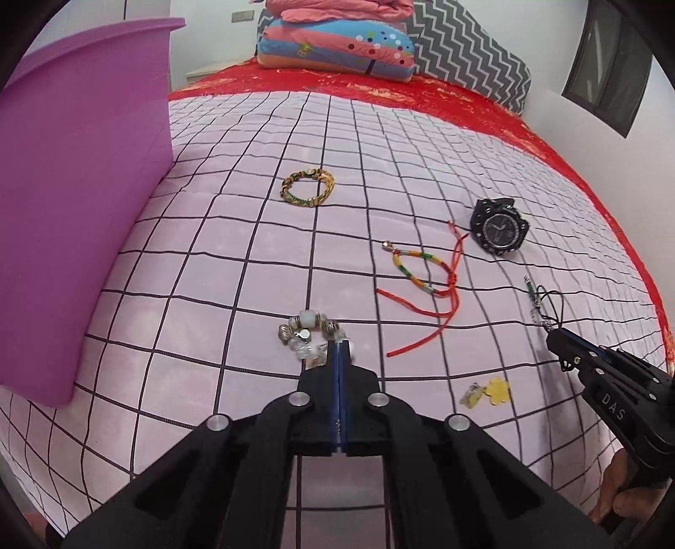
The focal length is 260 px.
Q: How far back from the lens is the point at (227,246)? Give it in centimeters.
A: 18.1cm or so.
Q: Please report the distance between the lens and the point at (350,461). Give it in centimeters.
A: Somewhere near 11.5cm.
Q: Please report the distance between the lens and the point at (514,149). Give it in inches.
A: Estimated at 21.0in.
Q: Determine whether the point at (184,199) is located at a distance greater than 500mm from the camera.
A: Nope.
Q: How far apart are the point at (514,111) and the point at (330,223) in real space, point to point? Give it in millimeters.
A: 1975mm
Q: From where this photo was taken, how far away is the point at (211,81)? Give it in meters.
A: The camera is 0.609m from the point at (211,81).
